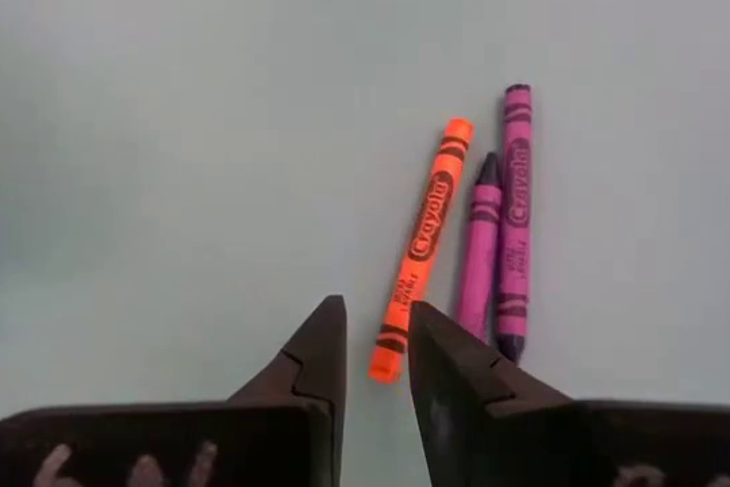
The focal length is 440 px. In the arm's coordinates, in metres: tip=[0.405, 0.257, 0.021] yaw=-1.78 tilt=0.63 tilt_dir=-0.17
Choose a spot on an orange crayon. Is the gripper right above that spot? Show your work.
Orange crayon: at (411, 282)
Where the gripper would land: (378, 324)
Offset right in the picture ≈ 0.009 m
Offset up in the picture ≈ 0.011 m
Picture right, in the arm's axes = (cos(yaw), sin(yaw)) = (cos(-1.78), sin(-1.78)) = (-0.208, -0.978)
Picture up, in the arm's axes = (-sin(yaw), cos(yaw)) = (0.978, -0.208)
Move = offset right × picture right + offset up × picture up = 0.009 × (-0.208, -0.978) + 0.011 × (0.978, -0.208) = (0.009, -0.011) m
Goal = tip + move = (0.405, 0.257) + (0.009, -0.011) = (0.414, 0.246) m
Length of the move = √(0.009² + (-0.011)²) = 0.014 m
Lined up (within 0.02 m)? 0.014 < 0.02, so yes
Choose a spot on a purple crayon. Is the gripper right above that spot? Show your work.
Purple crayon: at (484, 218)
Where the gripper would land: (378, 324)
Offset right in the picture ≈ 0.030 m
Offset up in the picture ≈ 0.030 m
Picture right, in the arm's axes = (cos(yaw), sin(yaw)) = (cos(-1.78), sin(-1.78)) = (-0.208, -0.978)
Picture up, in the arm's axes = (-sin(yaw), cos(yaw)) = (0.978, -0.208)
Move = offset right × picture right + offset up × picture up = 0.030 × (-0.208, -0.978) + 0.030 × (0.978, -0.208) = (0.023, -0.036) m
Goal = tip + move = (0.405, 0.257) + (0.023, -0.036) = (0.428, 0.221) m
Length of the move = √(0.023² + (-0.036)²) = 0.043 m
Lined up (within 0.02 m)? 0.043 ≥ 0.02, so no
